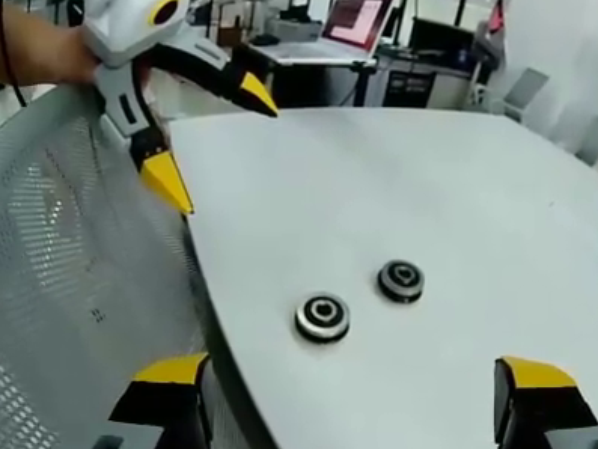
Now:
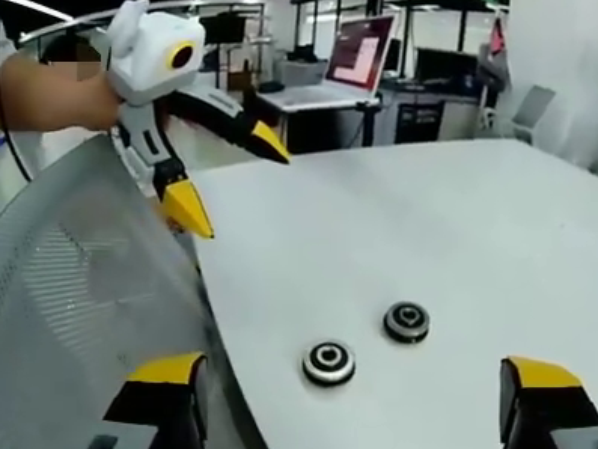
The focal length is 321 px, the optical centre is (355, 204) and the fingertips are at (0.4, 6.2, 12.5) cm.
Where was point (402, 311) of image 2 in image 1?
[398, 269]
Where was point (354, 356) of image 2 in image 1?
[349, 312]
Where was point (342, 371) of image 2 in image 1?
[337, 327]
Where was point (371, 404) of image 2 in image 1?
[364, 365]
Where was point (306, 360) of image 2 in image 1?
[299, 314]
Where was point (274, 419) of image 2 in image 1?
[265, 379]
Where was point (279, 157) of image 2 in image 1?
[267, 110]
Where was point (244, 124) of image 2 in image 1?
[232, 77]
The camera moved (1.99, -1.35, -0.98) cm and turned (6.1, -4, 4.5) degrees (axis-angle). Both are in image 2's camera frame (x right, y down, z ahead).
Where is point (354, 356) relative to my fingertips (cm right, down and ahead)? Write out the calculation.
In image 1: (349, 312)
Lens distortion: significant, but it mostly cancels in the depth
Without the rotation = (349, 312) rotated by (-6.1, 4, -4.5) degrees = (382, 351)
Disparity in x = 382 − 354 = 28 px
Pixels from centre = 382 − 355 = 27 px
Depth = (focal length × move right − pixels from centre × move ahead) ÷ disparity = (321 × 1.99 − 27 × (-0.98)) ÷ 28 = (638.79 − (-26.46)) ÷ 28 = 665.25 ÷ 28 = 23.8 cm
Right of the camera ≈ -0.1 cm
Down from the camera ≈ 12.2 cm
From the fingertips = (right, down, depth) − fingertips = (-0.1, 12.2, 23.8) − (0.4, 6.2, 12.5) = (-0.5, 6.0, 11.3) cm
Between the fingers? no
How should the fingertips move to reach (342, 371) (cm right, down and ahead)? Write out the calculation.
In image 1: (337, 327)
Lens distortion: significant, but it mostly cancels in the depth
Without the rotation = (337, 327) rotated by (-6.1, 4, -4.5) degrees = (371, 368)
Disparity in x = 371 − 342 = 29 px
Pixels from centre = 371 − 355 = 16 px
Depth = (focal length × move right − pixels from centre × move ahead) ÷ disparity = (321 × 1.99 − 16 × (-0.98)) ÷ 29 = (638.79 − (-15.68)) ÷ 29 = 654.47 ÷ 29 = 22.6 cm
Right of the camera ≈ -1.0 cm
Down from the camera ≈ 13.0 cm
From the fingertips = (right, down, depth) − fingertips = (-1.0, 13.0, 22.6) − (0.4, 6.2, 12.5) = (-1.4, 6.8, 10.1) cm
Between the fingers? no
